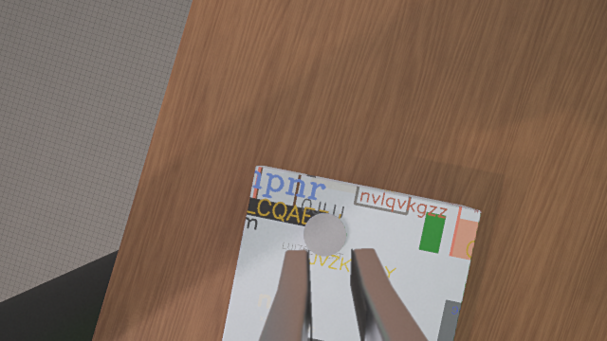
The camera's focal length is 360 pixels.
| TCP move to the spot at pixel (369, 27) (L/R, U/D, F/B) | Right 3 centimeters, up 8 centimeters and forward 14 centimeters. |
| the box at (370, 218) horizontal side vs hand | Right. |
| the spot at pixel (455, 7) lateral position vs fingertips | Right 9 centimeters. |
| the spot at pixel (454, 294) vertical displacement from TCP boresight, wrist camera | Down 6 centimeters. |
| TCP vertical move in camera frame for the spot at pixel (455, 7) | Up. |
| the coin at (324, 234) distance from fingertips | 7 centimeters. |
| end effector advance needed to reach the box at (370, 218) | 7 centimeters. |
